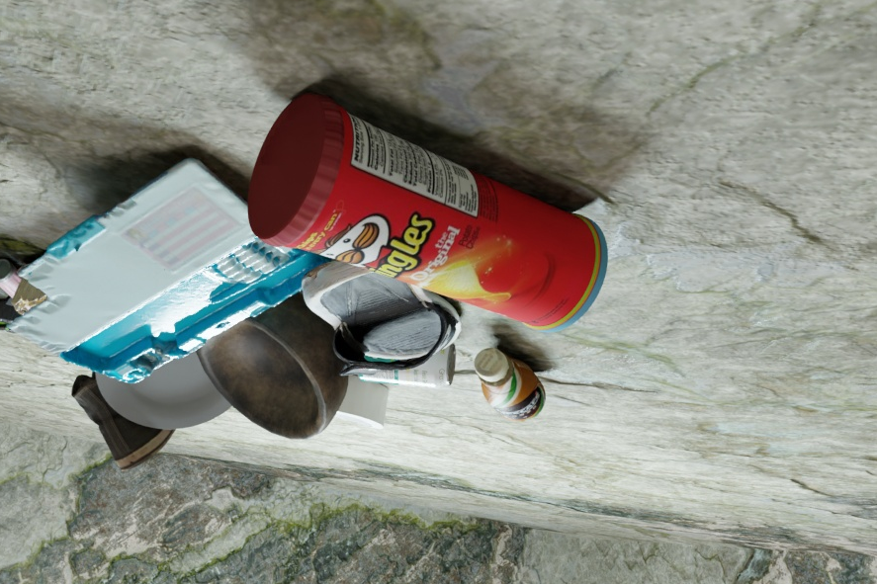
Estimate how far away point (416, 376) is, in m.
0.941
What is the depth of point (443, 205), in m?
0.506
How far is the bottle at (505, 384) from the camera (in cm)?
98.0
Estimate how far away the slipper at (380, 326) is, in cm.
79.0
